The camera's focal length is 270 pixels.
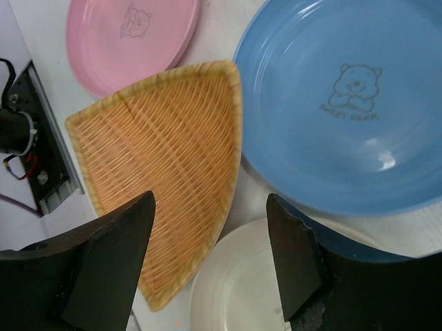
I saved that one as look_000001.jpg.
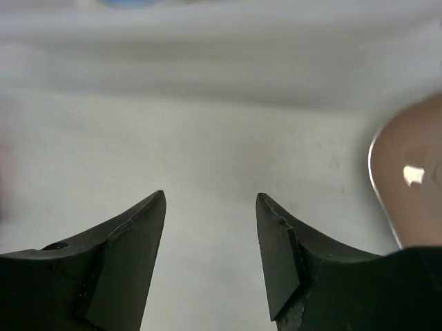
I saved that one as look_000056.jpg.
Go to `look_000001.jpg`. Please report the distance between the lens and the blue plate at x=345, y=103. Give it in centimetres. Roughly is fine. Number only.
22
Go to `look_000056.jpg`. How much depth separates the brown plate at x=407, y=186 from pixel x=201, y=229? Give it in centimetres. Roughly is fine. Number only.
6
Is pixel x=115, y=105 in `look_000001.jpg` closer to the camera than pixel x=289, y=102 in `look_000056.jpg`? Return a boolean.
False
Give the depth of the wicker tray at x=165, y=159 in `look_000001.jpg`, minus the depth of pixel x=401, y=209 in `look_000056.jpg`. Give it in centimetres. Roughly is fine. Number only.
7
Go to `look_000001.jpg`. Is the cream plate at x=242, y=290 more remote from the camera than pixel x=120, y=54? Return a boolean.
False
